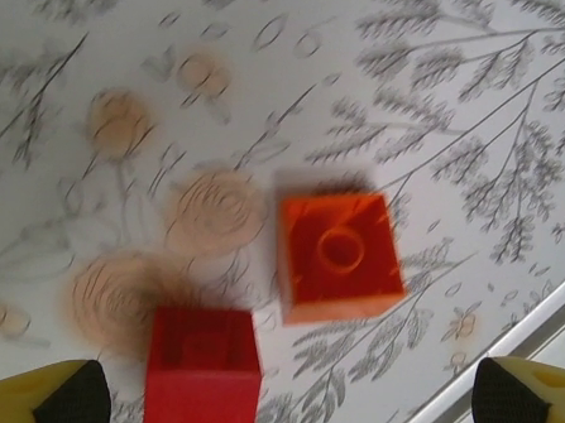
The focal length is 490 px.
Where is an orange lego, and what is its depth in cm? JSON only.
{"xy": [339, 255], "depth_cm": 14.0}
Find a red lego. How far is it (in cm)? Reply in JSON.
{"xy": [199, 392], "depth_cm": 13.3}
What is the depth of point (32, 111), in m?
0.132
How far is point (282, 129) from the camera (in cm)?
14.5
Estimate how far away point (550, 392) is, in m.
0.073
